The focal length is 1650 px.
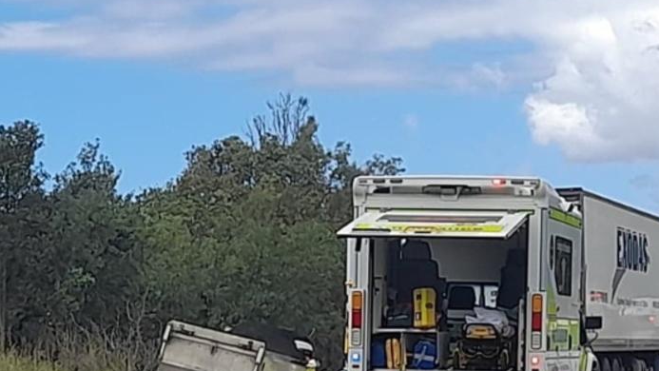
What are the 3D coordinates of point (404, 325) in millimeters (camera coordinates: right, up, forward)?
(909, -1698, 20013)

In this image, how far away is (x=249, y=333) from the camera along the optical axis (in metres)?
25.6

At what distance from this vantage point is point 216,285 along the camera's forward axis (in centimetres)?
6452

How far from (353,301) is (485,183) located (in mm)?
2108

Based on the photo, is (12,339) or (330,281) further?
(330,281)

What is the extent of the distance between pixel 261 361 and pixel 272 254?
1681 inches

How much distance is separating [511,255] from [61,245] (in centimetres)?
3211

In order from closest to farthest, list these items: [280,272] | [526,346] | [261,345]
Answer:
[526,346], [261,345], [280,272]

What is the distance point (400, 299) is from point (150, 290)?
121 ft

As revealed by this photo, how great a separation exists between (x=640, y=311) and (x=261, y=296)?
32.7 meters

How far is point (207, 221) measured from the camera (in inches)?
2921

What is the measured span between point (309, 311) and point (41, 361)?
123 ft

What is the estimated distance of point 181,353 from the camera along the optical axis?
24.6 metres

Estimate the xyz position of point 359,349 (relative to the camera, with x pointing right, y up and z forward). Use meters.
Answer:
(0.36, -1.95, 19.65)

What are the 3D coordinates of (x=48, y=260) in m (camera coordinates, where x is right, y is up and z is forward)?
(-8.55, -2.27, 50.03)

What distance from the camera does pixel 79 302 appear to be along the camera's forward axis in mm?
50590

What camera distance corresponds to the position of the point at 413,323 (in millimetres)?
20003

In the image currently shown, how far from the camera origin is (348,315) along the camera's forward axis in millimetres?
19785

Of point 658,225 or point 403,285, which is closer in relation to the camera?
point 403,285

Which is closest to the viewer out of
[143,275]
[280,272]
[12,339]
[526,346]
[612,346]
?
[526,346]

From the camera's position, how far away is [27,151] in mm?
51263

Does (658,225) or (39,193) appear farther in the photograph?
(39,193)

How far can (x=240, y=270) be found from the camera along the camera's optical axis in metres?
66.2
